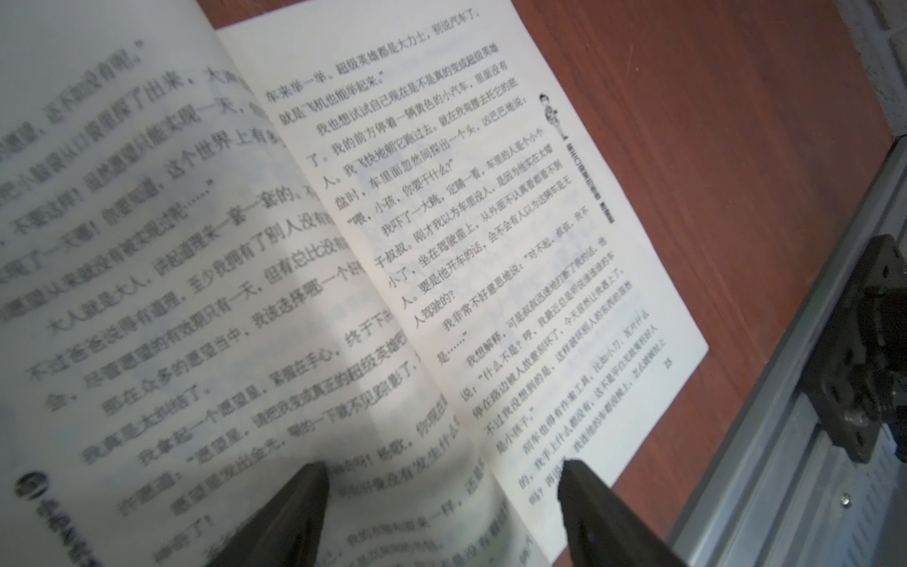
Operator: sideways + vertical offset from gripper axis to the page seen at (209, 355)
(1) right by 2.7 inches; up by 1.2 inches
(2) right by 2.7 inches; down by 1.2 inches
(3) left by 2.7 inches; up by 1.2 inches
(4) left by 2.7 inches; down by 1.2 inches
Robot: (3) left by 2.7 inches; up by 1.2 inches
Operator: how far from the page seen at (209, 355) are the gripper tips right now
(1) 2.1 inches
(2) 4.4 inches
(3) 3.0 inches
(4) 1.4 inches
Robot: (3) 3.0 inches
